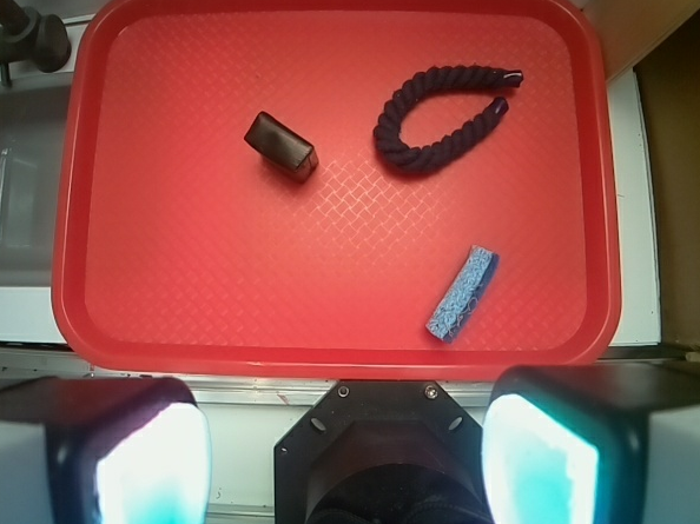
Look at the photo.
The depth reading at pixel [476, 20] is 307 millimetres.
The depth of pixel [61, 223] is 276 millimetres.
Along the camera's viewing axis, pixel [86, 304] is 283 millimetres out.
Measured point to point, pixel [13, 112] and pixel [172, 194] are 173 millimetres apart.
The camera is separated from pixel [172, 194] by 292 millimetres.
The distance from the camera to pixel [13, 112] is 299 millimetres.
